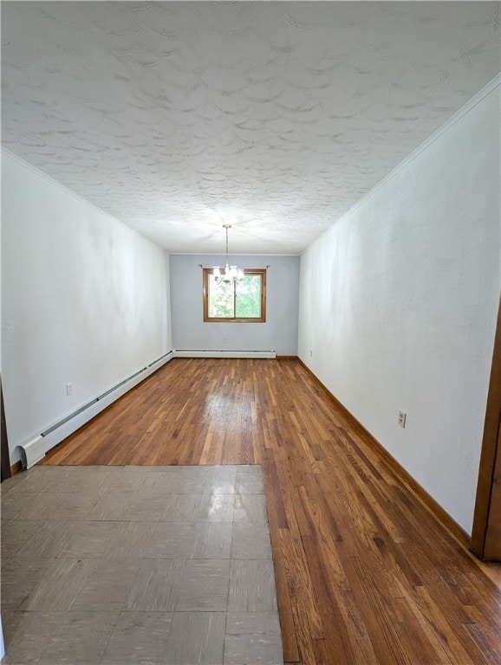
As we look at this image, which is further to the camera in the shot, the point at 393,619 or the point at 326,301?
the point at 326,301

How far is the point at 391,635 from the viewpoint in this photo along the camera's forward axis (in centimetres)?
107

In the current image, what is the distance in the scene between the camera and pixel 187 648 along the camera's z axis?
1.03 meters

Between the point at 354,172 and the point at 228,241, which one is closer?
the point at 354,172

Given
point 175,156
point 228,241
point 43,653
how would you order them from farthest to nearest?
point 228,241, point 175,156, point 43,653

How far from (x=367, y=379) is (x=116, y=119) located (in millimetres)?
2915

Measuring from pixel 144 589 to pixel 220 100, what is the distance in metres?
2.55

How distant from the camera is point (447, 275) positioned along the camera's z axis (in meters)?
1.63

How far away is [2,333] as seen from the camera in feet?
6.47

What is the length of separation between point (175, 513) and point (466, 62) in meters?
2.90

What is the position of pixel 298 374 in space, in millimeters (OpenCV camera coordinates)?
(939, 820, 5062)

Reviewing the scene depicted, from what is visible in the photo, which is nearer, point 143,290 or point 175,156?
point 175,156

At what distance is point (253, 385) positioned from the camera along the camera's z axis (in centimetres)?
437

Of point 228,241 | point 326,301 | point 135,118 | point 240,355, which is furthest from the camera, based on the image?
point 240,355

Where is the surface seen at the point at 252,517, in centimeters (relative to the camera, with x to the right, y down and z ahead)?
(1, 118, 165)

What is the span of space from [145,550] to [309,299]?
4.50 metres

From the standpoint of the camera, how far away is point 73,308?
2.79 meters

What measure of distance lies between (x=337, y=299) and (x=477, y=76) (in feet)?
8.01

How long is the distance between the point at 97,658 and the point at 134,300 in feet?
13.2

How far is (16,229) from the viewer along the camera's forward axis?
2.07 metres

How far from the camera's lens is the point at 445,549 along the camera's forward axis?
1458 mm

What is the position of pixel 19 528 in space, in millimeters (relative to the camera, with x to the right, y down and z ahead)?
(-1380, 1173, 1550)

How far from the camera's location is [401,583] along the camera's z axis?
1276mm
